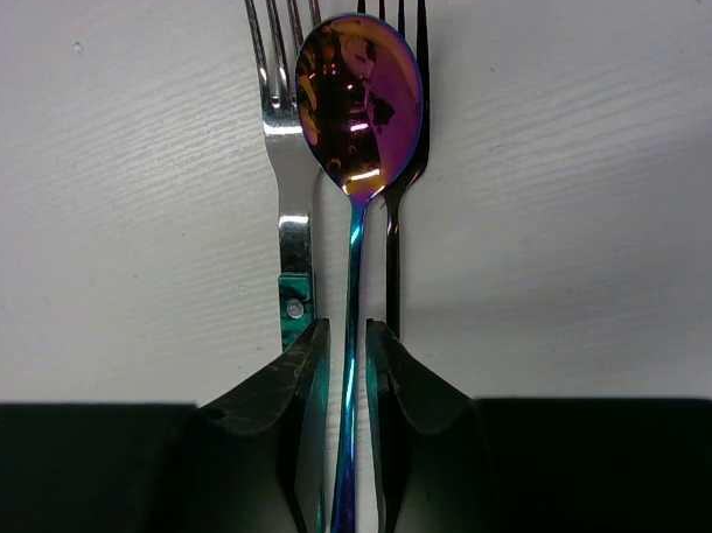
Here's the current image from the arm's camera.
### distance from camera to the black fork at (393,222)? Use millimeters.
156 mm.

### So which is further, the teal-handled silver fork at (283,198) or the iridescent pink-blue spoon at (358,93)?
The teal-handled silver fork.

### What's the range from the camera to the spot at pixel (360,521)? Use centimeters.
18.4 cm.

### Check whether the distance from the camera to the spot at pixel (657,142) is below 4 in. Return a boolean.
False

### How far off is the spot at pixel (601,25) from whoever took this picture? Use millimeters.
137 mm.

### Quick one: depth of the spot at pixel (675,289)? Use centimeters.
15.0 cm.

